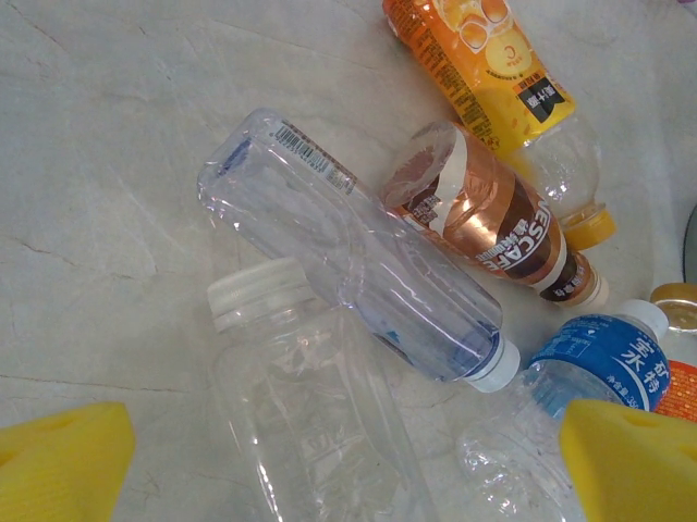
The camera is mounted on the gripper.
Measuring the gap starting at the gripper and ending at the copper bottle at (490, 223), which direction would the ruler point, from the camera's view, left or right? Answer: right
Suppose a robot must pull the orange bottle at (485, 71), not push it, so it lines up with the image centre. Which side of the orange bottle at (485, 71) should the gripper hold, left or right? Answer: left
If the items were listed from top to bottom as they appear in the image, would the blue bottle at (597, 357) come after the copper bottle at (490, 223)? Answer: yes
